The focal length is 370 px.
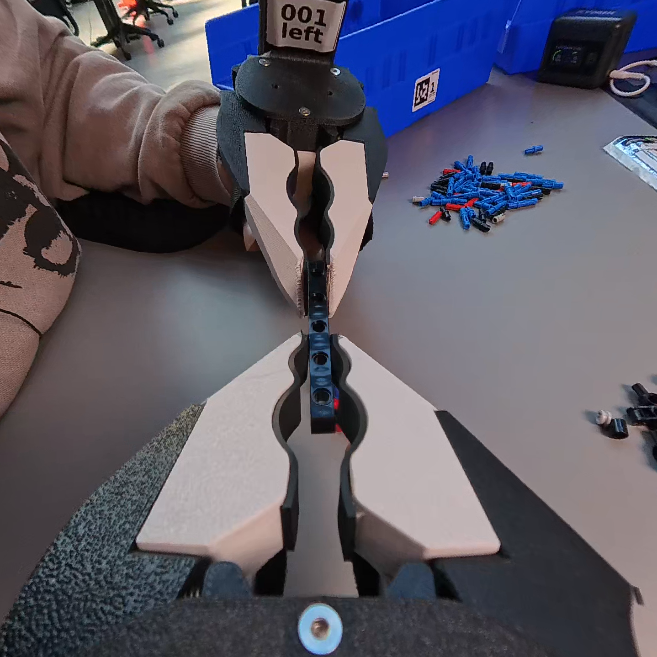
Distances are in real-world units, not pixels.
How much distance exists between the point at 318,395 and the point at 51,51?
15.47 inches

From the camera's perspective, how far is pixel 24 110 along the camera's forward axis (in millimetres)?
305

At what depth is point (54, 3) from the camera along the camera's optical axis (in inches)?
111.37

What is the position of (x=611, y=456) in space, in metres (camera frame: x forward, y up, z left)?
(0.175, -0.064, -0.137)

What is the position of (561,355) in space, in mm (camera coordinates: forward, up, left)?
(219, -18, -137)

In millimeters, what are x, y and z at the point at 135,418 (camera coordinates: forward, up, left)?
(218, -57, 118)

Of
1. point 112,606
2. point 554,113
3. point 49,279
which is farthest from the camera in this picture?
point 554,113

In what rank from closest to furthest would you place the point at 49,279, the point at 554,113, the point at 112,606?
the point at 112,606 → the point at 49,279 → the point at 554,113

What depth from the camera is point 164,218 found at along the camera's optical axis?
0.342 m

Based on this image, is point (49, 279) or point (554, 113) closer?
point (49, 279)

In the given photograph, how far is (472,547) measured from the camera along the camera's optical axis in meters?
0.060

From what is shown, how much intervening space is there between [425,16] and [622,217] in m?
0.255

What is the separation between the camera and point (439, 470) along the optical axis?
0.246ft

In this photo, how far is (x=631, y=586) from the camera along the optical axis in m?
0.138

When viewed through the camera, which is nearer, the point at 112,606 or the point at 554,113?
the point at 112,606

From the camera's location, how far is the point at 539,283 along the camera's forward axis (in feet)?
0.858

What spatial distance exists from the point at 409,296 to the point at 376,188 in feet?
0.292

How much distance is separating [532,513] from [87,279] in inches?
14.27

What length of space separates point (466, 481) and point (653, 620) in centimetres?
13.8

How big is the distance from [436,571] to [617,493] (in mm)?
160

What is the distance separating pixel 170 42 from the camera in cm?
402.2

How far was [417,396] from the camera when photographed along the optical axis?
9.8 cm
